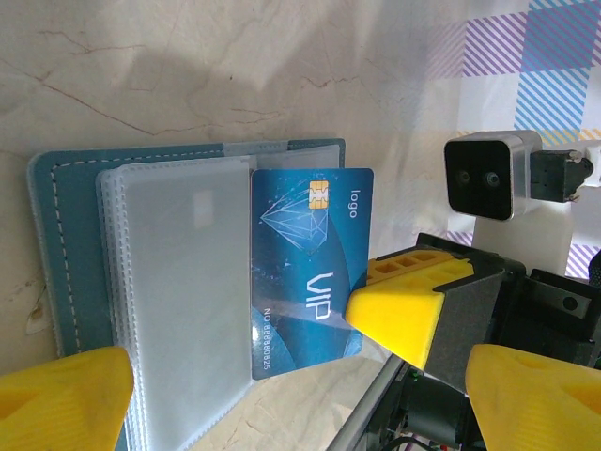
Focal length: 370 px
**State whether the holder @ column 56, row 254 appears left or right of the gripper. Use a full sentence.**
To bring the tool in line with the holder @ column 56, row 254, nudge it left.

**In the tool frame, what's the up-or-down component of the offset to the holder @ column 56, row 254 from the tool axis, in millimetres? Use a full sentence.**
The TCP, moving up or down in the tool frame to center on the holder @ column 56, row 254, needs to go 30 millimetres up.

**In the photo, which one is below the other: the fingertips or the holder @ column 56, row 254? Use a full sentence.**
The fingertips appear below the holder @ column 56, row 254 in the photo.

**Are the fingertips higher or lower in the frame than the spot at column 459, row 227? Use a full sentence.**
In the frame, the fingertips appear lower than the spot at column 459, row 227.

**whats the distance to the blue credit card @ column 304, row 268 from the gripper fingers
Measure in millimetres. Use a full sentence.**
Distance from the claw tips to the blue credit card @ column 304, row 268 is estimated at 56 millimetres.

